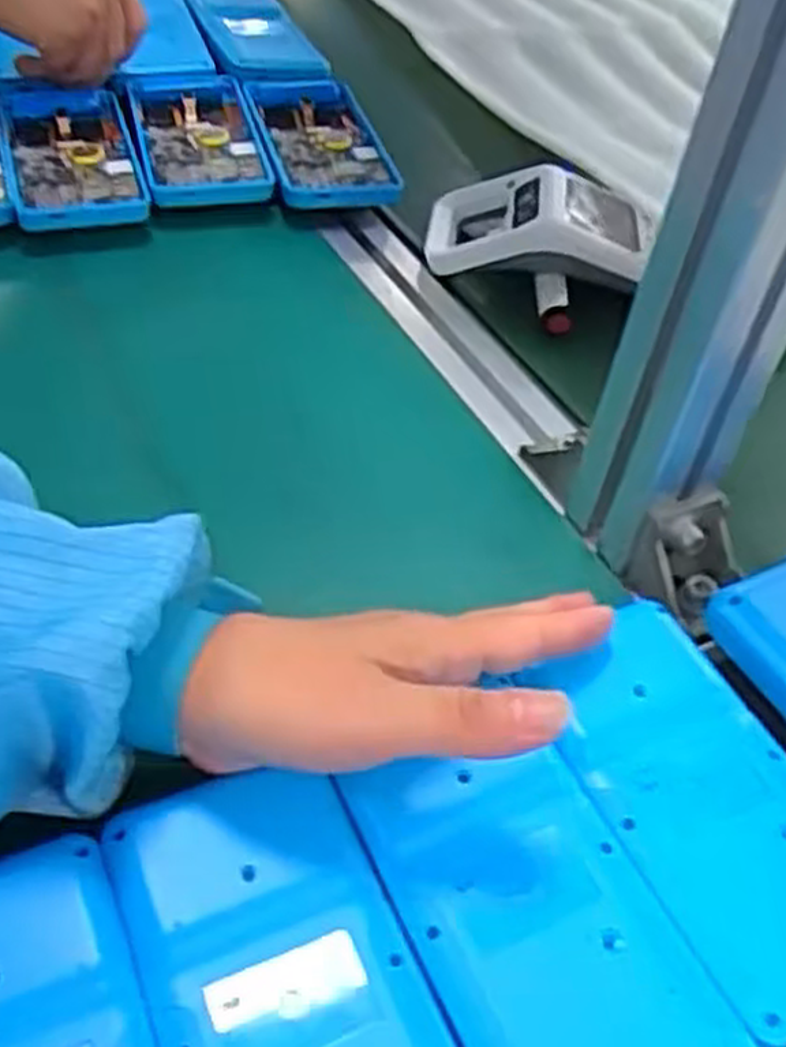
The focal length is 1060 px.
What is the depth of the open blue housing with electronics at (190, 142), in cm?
65.7
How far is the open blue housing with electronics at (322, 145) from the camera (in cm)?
67.1
